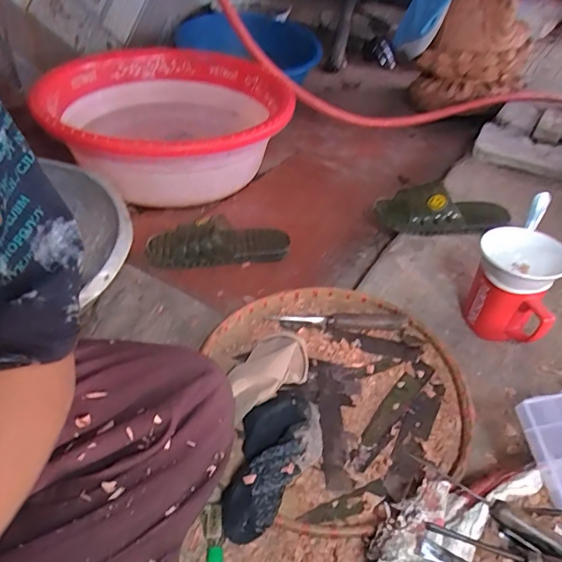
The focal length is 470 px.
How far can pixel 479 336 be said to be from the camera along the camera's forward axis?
0.602 meters

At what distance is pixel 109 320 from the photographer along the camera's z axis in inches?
23.67

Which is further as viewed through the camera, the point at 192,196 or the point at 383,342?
the point at 192,196

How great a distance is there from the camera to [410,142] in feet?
3.804

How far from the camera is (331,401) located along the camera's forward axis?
0.514 m

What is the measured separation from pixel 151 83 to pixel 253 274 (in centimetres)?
60.4

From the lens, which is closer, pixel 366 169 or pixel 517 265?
pixel 517 265

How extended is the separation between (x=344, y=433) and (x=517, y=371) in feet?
0.772

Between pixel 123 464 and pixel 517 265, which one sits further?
pixel 517 265

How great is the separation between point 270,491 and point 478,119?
107.9 cm

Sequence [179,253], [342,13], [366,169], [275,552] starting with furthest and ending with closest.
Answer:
[342,13] → [366,169] → [179,253] → [275,552]

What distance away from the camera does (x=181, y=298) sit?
0.626 m

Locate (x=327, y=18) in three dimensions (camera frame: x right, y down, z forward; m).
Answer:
(0.191, -1.069, 1.900)

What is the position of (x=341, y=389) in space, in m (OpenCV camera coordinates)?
(0.068, 0.122, 0.524)

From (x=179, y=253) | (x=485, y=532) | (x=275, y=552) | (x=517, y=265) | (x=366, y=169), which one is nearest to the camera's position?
(x=485, y=532)

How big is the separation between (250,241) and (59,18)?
0.836 m

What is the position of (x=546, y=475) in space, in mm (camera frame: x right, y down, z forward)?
(219, 161, 385)

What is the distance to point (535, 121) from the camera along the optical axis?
1042mm

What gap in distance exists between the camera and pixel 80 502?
0.315 m

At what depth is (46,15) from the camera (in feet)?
3.675

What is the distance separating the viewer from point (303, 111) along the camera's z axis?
4.227 feet

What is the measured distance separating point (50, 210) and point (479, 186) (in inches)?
32.40

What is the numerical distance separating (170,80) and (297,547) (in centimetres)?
100.2
